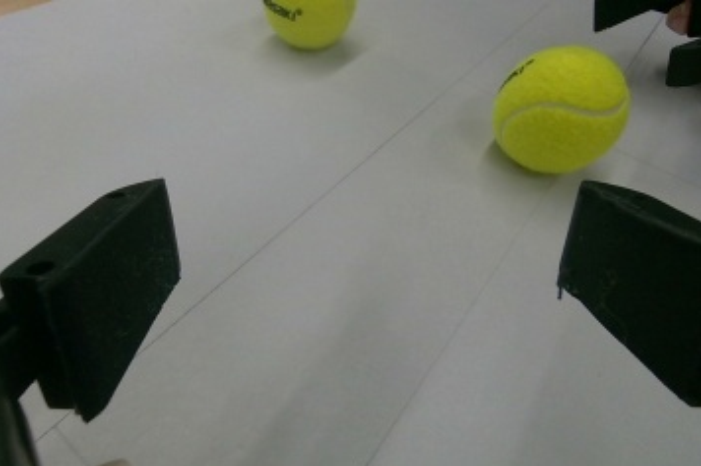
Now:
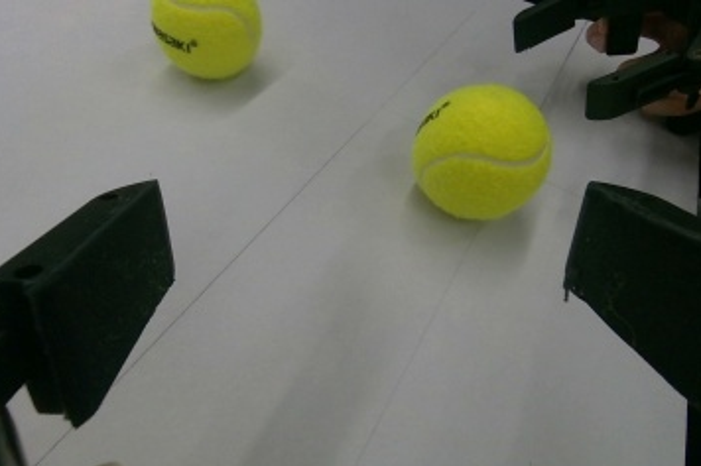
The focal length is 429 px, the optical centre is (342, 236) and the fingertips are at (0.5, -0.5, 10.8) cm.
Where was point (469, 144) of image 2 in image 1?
[552, 94]
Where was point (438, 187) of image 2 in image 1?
[517, 137]
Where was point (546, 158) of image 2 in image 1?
[624, 112]
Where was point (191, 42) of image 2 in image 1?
[297, 10]
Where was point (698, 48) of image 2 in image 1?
out of view
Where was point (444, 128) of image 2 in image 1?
[527, 81]
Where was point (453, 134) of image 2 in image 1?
[537, 86]
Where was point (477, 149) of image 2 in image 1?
[559, 98]
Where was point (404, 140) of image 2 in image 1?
[480, 106]
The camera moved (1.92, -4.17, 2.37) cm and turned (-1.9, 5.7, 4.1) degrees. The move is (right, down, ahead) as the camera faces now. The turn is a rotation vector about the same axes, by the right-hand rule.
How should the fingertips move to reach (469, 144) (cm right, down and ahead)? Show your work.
Match in image 1: (552, 94)
Lens distortion: small
Corrected for the turn = (552, 94) rotated by (1.9, -5.7, -4.1) degrees = (493, 71)
Parallax in y = 71 - 144 = -73 px
Pixels from centre = 71 - 236 = -165 px
Depth = (focal length * move down - pixels from centre * move ahead) / parallax = (429 * (-4.17) - (-165) * 2.37) / (-73) = (-1788.93 - (-391.05)) / (-73) = -1397.88 / (-73) = 19.1 cm
Right of the camera = (x - centre x) * depth / focal length = (469 - 342) * 19.1 / 429 = 5.7 cm
Down from the camera = (y - centre y) * depth / focal length = (144 - 236) * 19.1 / 429 = -4.1 cm
From the fingertips = (right, down, depth) - fingertips = (5.7, -4.1, 19.1) - (0.5, -0.5, 10.8) = (5.2, -3.6, 8.3) cm
Between the fingers? no
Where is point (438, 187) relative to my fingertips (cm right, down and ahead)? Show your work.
Match in image 1: (517, 137)
Lens distortion: small
Corrected for the turn = (517, 137) rotated by (1.9, -5.7, -4.1) degrees = (463, 115)
Parallax in y = 115 - 187 = -72 px
Pixels from centre = 115 - 236 = -121 px
Depth = (focal length * move down - pixels from centre * move ahead) / parallax = (429 * (-4.17) - (-121) * 2.37) / (-72) = (-1788.93 - (-286.77)) / (-72) = -1502.16 / (-72) = 20.9 cm
Right of the camera = (x - centre x) * depth / focal length = (438 - 342) * 20.9 / 429 = 4.7 cm
Down from the camera = (y - centre y) * depth / focal length = (187 - 236) * 20.9 / 429 = -2.4 cm
From the fingertips = (right, down, depth) - fingertips = (4.7, -2.4, 20.9) - (0.5, -0.5, 10.8) = (4.2, -1.9, 10.1) cm
Between the fingers? no
